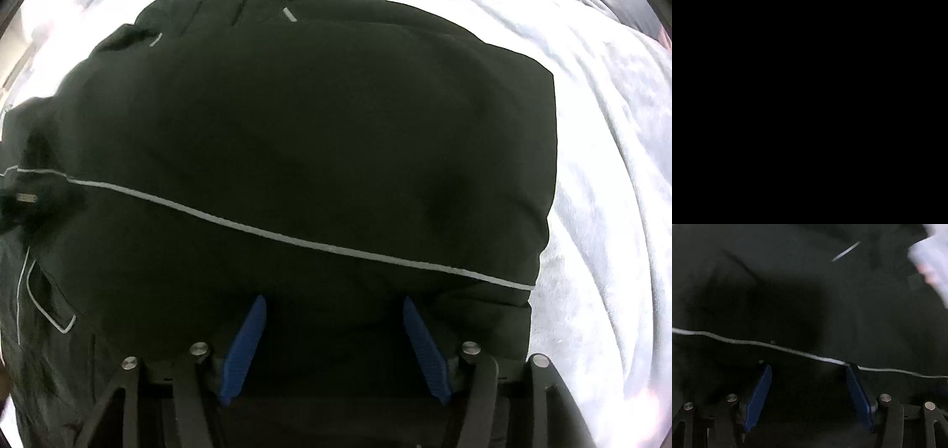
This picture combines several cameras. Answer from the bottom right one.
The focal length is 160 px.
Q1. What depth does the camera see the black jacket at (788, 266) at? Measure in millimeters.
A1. ~122 millimeters

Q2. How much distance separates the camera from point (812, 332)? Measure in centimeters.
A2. ~12.2 centimeters

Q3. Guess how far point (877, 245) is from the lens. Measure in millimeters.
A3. ~165 millimeters

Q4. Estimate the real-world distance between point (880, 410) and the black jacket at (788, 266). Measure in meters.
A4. ~0.124 meters

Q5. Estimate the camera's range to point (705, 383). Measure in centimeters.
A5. ~9.0 centimeters

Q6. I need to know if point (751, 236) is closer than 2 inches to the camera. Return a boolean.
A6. false

